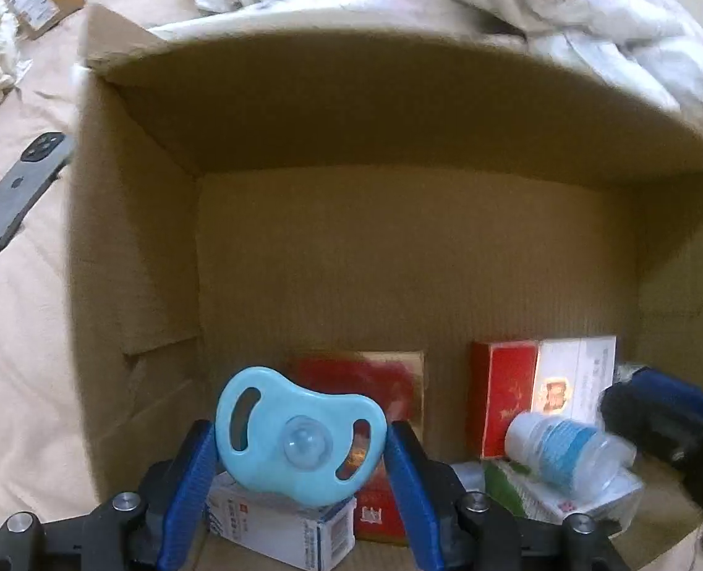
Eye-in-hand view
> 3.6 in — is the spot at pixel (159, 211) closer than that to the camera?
no
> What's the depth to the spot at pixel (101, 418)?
3.0 in
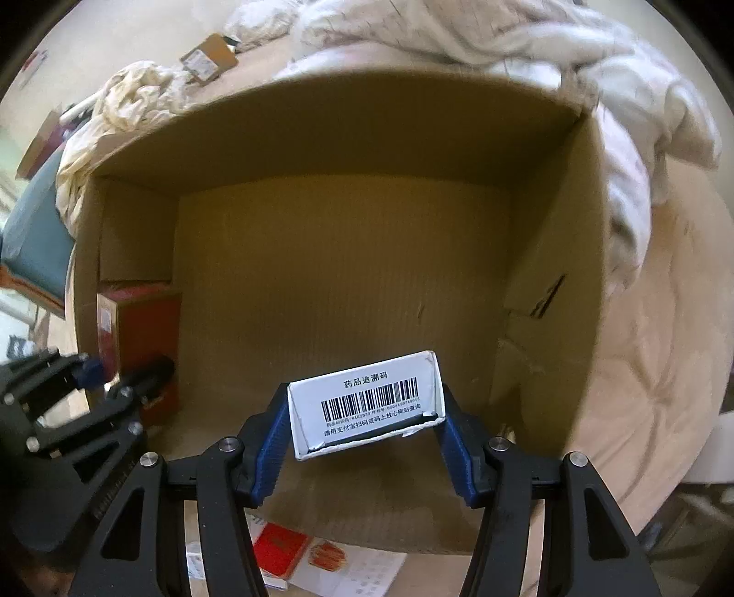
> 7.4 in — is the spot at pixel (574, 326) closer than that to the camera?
yes
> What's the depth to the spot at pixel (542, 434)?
3.3 in
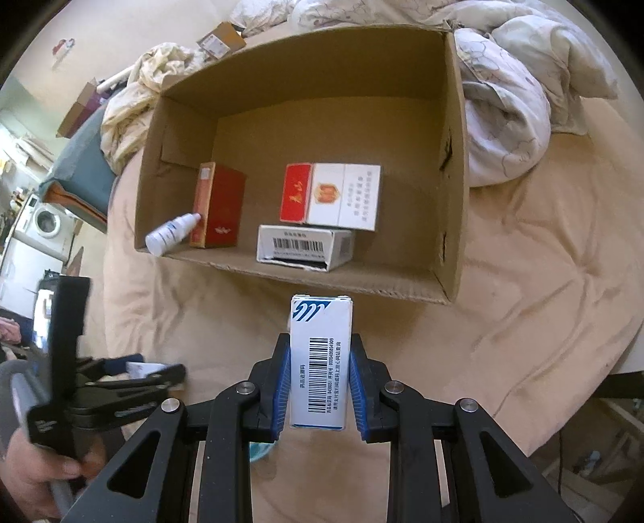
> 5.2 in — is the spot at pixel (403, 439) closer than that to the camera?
yes
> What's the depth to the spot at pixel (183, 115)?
7.9 in
